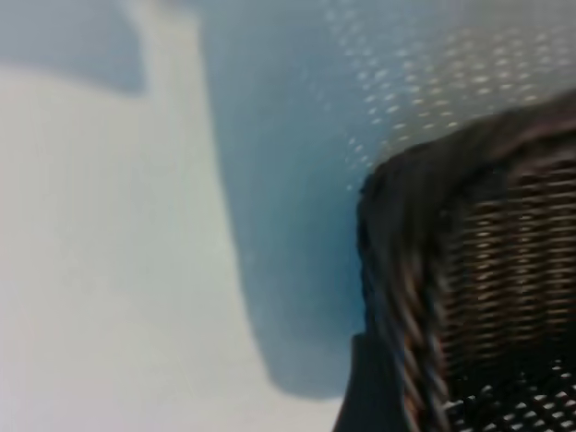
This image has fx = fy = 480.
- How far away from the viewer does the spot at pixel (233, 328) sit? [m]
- About 0.213 metres
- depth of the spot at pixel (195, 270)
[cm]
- About 19.5 centimetres
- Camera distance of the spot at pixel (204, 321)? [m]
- About 0.207 metres
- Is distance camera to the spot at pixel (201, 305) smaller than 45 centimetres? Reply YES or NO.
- YES
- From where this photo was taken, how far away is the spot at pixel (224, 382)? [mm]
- About 224 millimetres
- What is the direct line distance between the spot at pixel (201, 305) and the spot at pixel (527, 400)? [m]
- About 0.173 metres
